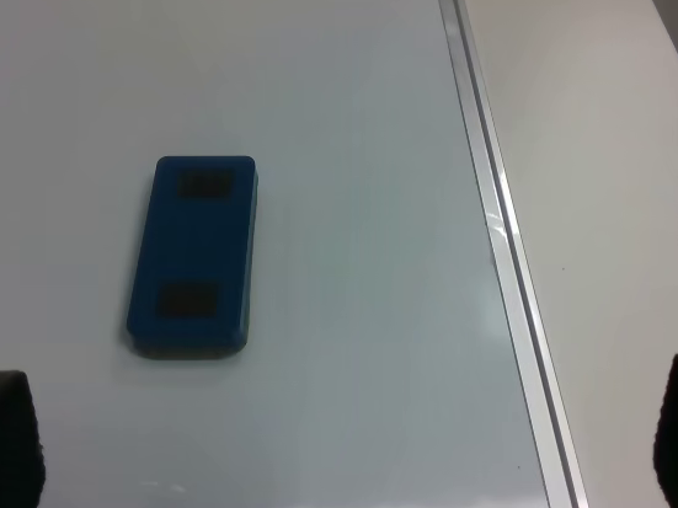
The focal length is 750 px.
In terms of distance to the camera, between the surface at column 495, row 380 and the surface at column 107, row 134 the larger belongs to the surface at column 107, row 134.
The z-distance from the camera to the surface at column 267, row 174 is 45.3cm.
Measured point to point, the surface at column 495, row 380 and the surface at column 154, row 26 are 34.1cm apart.
